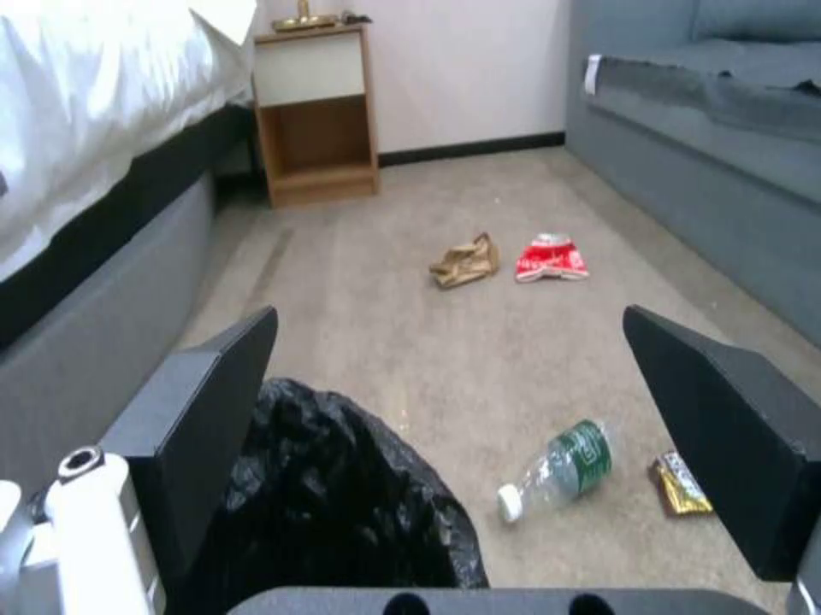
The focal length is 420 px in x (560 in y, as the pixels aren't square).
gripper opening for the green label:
51 mm
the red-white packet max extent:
148 mm
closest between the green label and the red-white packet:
the green label
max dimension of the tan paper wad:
169 mm
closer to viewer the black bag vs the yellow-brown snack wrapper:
the black bag
